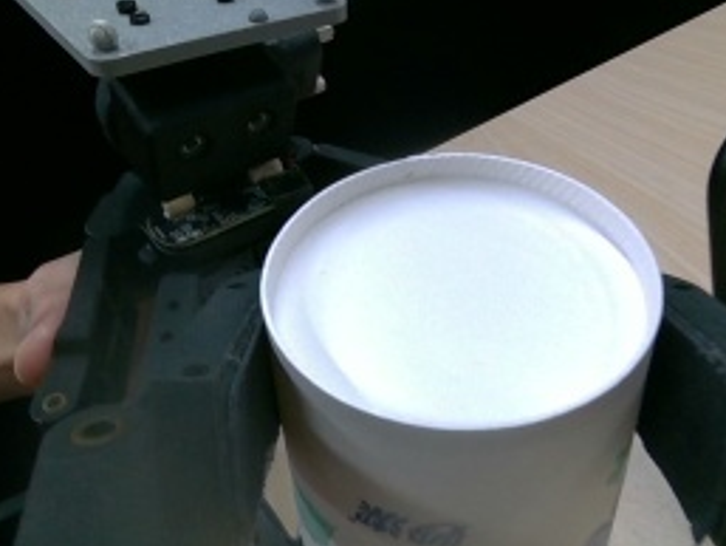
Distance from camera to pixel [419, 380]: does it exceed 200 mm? no
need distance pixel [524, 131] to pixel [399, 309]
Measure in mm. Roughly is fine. 417 mm
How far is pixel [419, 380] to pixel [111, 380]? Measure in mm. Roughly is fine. 93 mm
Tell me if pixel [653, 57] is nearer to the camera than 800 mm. yes
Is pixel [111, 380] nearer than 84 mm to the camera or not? no
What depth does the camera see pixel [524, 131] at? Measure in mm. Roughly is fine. 465 mm
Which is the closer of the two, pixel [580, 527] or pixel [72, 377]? pixel [580, 527]
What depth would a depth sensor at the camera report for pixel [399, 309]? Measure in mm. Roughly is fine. 82 mm
